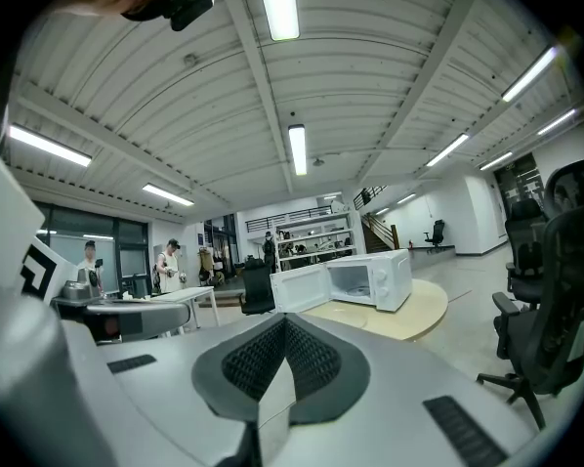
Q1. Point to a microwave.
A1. column 364, row 275

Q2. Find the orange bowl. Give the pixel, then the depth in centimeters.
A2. I can't answer that: there isn't an orange bowl in the photo.

